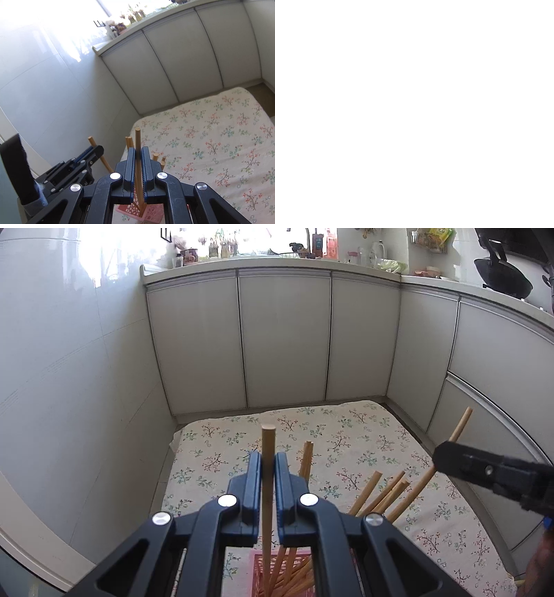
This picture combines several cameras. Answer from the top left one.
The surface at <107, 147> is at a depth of 76.0 cm.
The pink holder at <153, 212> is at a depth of 21.7 cm.
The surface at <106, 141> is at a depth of 76.0 cm.
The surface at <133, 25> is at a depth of 115.1 cm.
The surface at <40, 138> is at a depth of 42.2 cm.
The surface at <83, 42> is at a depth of 77.0 cm.
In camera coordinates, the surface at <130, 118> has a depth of 104.8 cm.
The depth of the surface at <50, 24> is 52.0 cm.
